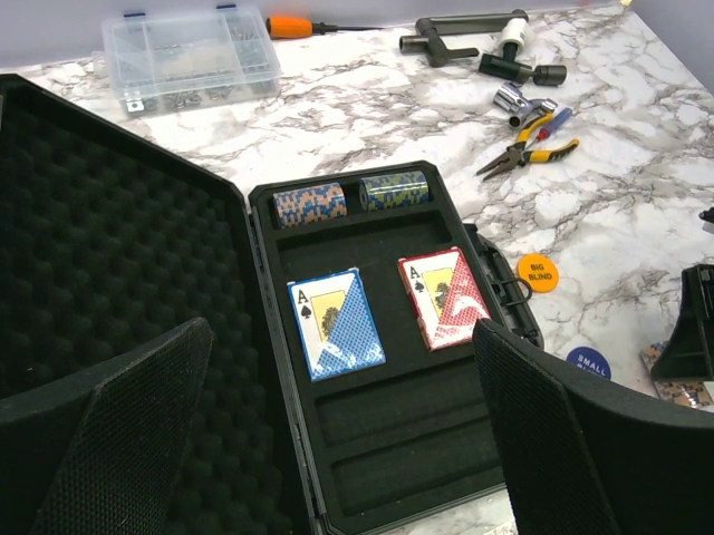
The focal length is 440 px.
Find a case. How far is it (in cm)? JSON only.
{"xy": [368, 450], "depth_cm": 34.8}
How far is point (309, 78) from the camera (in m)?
0.609
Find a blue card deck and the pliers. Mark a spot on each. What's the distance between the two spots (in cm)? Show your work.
Blue card deck: pixel (336, 323), depth ≈ 38.2 cm
Pliers: pixel (517, 156), depth ≈ 57.0 cm
Gap in the image plane ≈ 29.9 cm
Depth gap = 57.0 - 38.2 = 18.8 cm
Straight-line distance = √(gap in the image plane² + depth gap²) = √(29.9² + 18.8²) = 35.3 cm
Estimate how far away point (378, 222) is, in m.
0.451
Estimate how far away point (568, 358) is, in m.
0.457
